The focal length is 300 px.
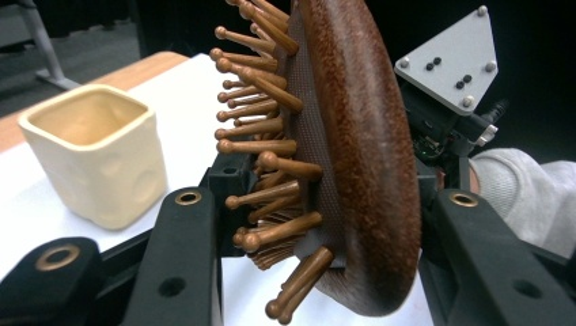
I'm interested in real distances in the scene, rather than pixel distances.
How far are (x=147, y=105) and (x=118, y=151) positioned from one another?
53mm

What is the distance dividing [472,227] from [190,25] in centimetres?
144.7

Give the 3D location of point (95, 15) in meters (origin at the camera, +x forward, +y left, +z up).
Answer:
(1.945, 1.280, 0.983)

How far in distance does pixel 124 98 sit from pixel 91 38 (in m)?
2.25

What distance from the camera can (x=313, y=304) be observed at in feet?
0.87

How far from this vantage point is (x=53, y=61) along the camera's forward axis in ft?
4.82

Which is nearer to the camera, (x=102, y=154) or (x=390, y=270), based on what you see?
(x=390, y=270)

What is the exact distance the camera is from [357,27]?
0.06 m

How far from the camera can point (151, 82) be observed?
1.663 ft

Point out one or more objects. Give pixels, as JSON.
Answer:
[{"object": "peg bristles", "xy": [264, 146]}]

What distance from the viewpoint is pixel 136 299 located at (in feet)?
0.16

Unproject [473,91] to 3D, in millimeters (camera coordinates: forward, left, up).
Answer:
(181, -114, 44)

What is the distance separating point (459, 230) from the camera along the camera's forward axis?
0.218ft

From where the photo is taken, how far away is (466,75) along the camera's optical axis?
0.18 meters

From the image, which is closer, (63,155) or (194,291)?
(194,291)

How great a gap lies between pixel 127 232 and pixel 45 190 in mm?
113

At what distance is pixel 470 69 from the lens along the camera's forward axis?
18.5cm

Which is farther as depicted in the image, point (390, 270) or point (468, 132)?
point (468, 132)
